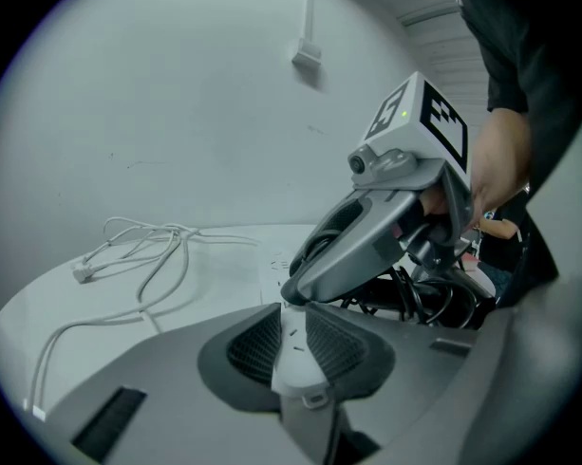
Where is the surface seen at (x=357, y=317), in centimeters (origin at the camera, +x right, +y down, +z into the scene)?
(4.3, 5.5, 8.0)

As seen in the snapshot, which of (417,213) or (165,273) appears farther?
(165,273)

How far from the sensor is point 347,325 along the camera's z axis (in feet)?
0.230

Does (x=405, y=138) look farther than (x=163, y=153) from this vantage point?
No

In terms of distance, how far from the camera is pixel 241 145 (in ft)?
1.107

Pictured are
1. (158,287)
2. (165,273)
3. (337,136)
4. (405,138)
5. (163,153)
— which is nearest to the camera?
(405,138)

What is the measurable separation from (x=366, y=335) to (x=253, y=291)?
149 millimetres

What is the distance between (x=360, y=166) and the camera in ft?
0.382

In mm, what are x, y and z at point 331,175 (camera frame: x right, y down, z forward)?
(149, -209, 492)

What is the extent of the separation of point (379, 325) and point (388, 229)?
0.054 metres

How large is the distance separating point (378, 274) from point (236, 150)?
40.5cm

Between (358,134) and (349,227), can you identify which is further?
(358,134)

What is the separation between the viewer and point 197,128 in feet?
0.896

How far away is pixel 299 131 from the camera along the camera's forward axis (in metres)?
0.390

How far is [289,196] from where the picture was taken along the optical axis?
44.8 cm

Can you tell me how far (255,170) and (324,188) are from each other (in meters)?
0.248

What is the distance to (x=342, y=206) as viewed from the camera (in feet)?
0.455

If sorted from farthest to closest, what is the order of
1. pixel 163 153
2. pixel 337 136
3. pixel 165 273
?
1. pixel 337 136
2. pixel 163 153
3. pixel 165 273

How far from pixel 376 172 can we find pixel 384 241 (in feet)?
0.200

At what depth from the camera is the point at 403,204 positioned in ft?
0.228

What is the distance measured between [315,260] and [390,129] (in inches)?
4.26

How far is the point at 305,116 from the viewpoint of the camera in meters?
0.379

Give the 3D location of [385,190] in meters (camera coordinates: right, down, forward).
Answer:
(0.069, -0.031, 0.092)
